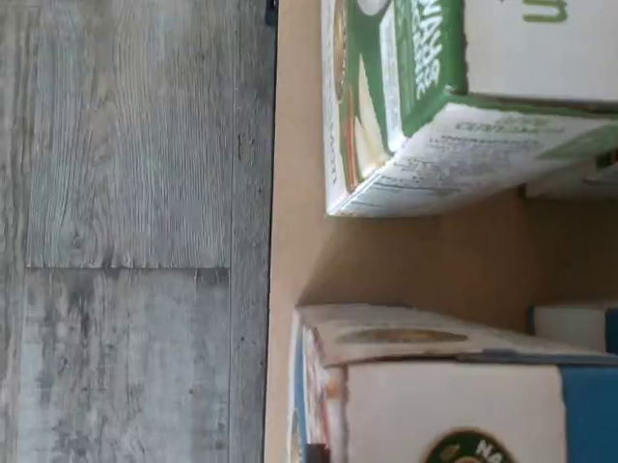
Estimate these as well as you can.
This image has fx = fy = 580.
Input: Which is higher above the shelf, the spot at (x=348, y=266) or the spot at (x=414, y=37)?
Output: The spot at (x=414, y=37) is higher.
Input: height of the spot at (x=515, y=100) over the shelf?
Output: It's 0.203 m up.
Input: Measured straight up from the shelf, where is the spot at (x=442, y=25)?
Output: It's 0.202 m up.
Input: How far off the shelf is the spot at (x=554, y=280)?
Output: It's 0.000 m up.
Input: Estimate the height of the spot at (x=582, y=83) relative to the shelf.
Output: It's 0.204 m up.
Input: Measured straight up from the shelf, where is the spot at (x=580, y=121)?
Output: Its height is 0.195 m.
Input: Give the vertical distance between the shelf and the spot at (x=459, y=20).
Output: It's 0.204 m up.
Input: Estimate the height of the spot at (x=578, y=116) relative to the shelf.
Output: It's 0.198 m up.
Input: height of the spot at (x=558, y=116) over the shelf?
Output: Its height is 0.198 m.
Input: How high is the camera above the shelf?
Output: It's 0.318 m up.
